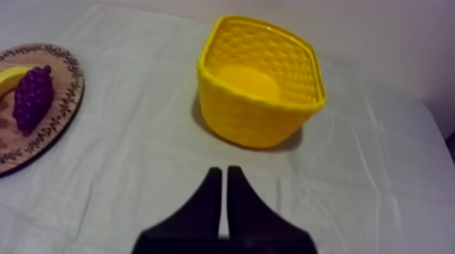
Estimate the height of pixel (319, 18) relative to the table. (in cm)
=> 9.3 cm.
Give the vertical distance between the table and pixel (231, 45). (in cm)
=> 4.9 cm.
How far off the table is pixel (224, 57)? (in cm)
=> 2.5 cm.
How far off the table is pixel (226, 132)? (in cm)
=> 2.3 cm.
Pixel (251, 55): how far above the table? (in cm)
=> 3.1 cm.
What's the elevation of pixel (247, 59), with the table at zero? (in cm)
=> 2.2 cm.
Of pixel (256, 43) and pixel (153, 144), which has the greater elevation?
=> Pixel (256, 43).
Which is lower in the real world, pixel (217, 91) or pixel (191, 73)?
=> Pixel (191, 73).
